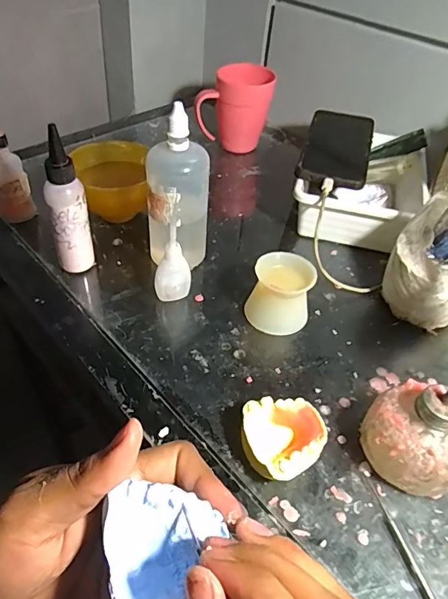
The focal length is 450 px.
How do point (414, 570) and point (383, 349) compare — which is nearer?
point (414, 570)

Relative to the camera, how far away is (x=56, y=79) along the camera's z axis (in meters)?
0.686

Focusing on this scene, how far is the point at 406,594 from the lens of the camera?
286 millimetres

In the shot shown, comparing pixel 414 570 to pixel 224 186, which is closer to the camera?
pixel 414 570

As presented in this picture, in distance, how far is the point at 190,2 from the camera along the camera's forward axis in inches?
28.68

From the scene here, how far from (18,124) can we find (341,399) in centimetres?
63.1

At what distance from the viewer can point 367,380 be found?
16.00 inches

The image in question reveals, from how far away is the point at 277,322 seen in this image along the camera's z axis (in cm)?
43.5

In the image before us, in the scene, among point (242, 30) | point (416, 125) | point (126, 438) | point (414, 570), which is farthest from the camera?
point (242, 30)

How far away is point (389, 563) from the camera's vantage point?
29.8cm

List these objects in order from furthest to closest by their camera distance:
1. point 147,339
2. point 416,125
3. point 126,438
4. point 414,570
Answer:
point 416,125
point 147,339
point 414,570
point 126,438

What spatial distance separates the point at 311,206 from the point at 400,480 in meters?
0.295

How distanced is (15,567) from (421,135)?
1.991 ft

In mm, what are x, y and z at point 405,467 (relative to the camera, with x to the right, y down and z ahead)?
(124, 117, 313)

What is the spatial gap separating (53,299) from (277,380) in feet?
0.779

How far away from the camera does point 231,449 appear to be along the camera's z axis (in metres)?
0.349

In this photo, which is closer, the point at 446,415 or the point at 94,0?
the point at 446,415

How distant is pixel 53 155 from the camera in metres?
0.390

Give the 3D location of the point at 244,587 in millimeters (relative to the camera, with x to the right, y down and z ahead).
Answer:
(7, 105, 157)

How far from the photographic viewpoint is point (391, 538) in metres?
0.310

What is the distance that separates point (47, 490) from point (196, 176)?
0.310 m

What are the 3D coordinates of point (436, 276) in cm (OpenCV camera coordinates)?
(18.5, -1.8, 41.3)

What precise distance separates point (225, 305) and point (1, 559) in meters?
0.312
